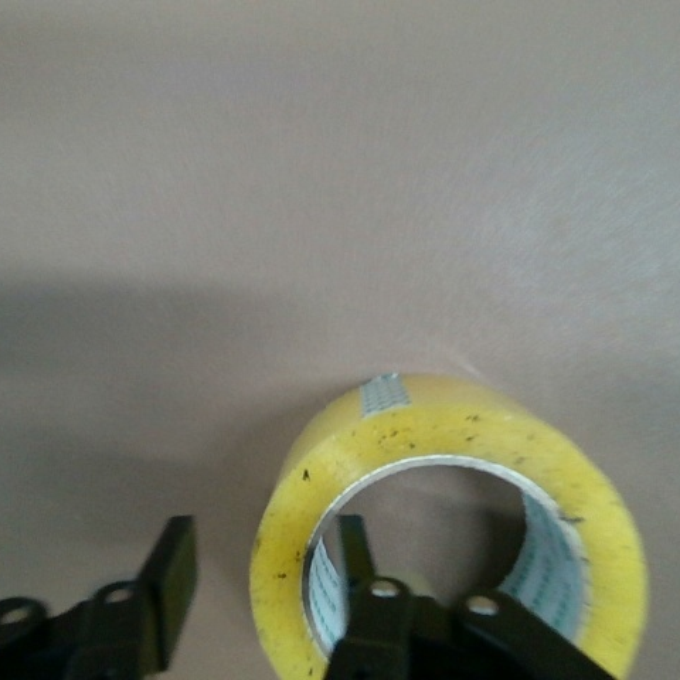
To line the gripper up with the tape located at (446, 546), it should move 6cm to the right and 2cm down.
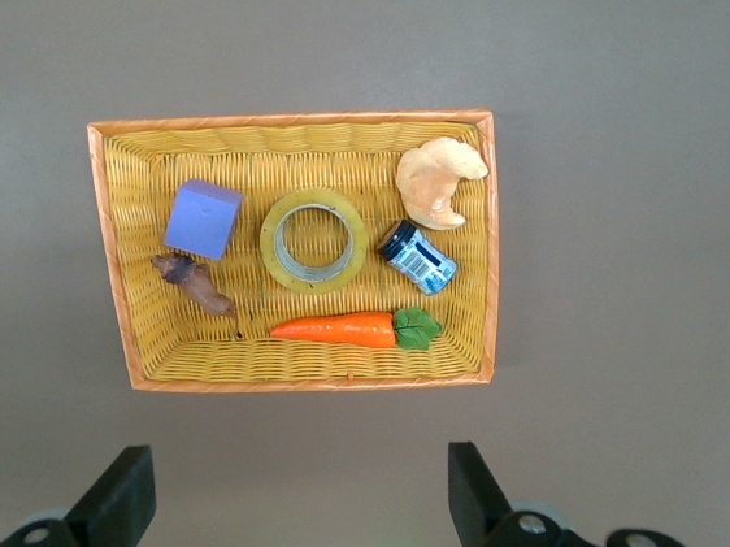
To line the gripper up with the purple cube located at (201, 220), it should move 12cm to the left and 7cm up.
